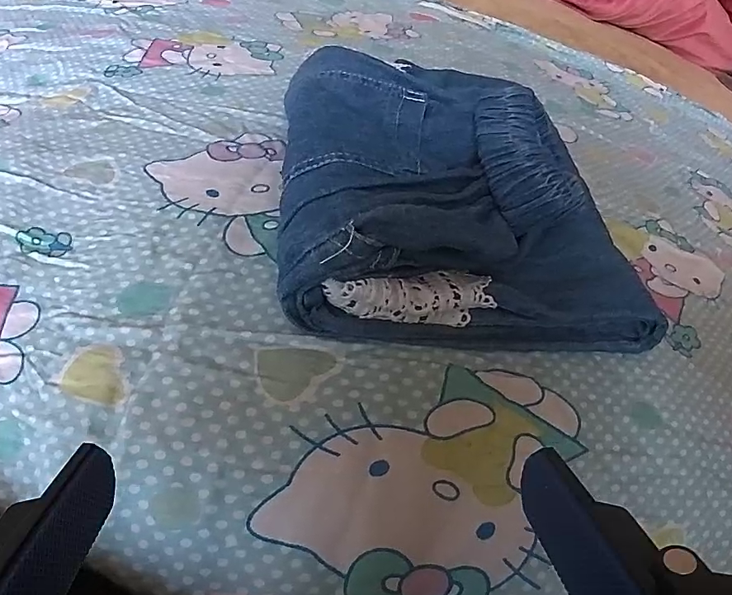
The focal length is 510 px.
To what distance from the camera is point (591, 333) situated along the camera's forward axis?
215 mm

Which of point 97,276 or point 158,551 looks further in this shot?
point 97,276

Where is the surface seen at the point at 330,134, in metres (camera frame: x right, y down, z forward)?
(-0.015, -0.072, 0.215)

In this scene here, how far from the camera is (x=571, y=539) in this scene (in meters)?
0.086

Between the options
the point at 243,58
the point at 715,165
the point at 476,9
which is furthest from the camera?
the point at 476,9

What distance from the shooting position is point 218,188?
0.802 ft

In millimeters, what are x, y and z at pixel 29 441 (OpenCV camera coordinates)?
(-120, 52, 147)

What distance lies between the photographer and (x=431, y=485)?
0.169 meters

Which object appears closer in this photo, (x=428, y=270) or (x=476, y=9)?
(x=428, y=270)

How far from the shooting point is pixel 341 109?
238 mm

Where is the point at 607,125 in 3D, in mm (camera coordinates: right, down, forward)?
(224, -157, 408)

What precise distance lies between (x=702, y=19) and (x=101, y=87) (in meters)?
1.021

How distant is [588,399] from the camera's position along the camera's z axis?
203mm

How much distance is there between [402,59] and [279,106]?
145mm

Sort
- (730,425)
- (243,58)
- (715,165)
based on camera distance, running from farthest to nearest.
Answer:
1. (715,165)
2. (243,58)
3. (730,425)

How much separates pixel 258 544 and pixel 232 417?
0.150ft

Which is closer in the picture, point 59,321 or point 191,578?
point 191,578

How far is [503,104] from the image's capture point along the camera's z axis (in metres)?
0.248

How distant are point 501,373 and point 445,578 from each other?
0.086 meters

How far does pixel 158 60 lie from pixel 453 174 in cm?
26.1

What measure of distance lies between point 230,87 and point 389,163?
0.562 feet

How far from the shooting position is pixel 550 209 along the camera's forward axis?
215 mm

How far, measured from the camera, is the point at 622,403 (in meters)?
0.203
